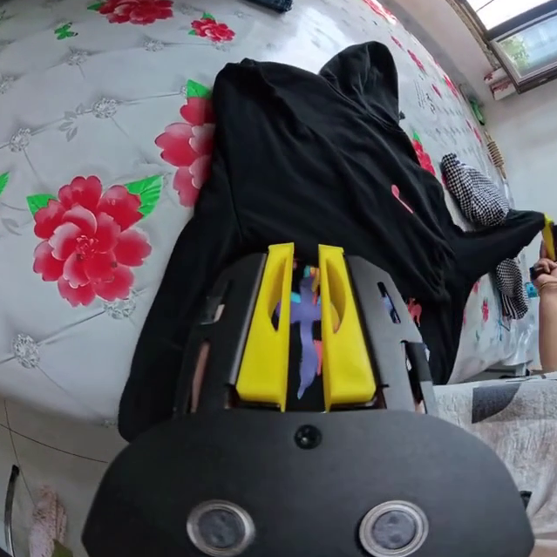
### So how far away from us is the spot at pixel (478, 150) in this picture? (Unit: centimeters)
99.9 cm

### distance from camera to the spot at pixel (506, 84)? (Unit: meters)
0.909 m

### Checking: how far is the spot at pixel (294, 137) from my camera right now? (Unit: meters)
0.318 m

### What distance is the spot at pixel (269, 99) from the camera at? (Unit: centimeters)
28.9 cm

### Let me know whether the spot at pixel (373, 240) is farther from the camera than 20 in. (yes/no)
no

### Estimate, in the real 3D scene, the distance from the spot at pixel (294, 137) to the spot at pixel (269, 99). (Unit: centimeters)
6.6 cm

